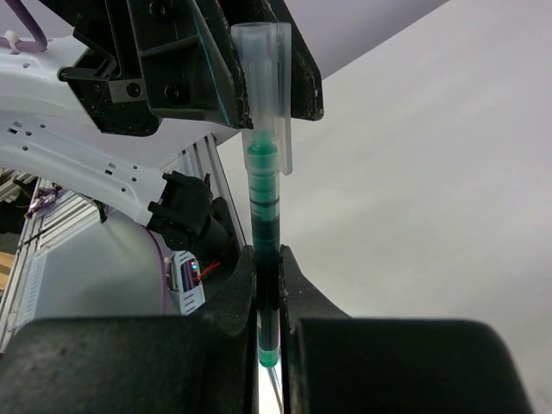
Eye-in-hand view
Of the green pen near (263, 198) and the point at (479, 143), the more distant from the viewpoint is the point at (479, 143).
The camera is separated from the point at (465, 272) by 0.364 m.
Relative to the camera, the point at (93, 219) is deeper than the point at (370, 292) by 0.359 m.
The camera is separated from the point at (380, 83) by 0.596 m.
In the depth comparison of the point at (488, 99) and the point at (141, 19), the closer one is the point at (141, 19).
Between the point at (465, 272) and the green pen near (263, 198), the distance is 0.339 m.
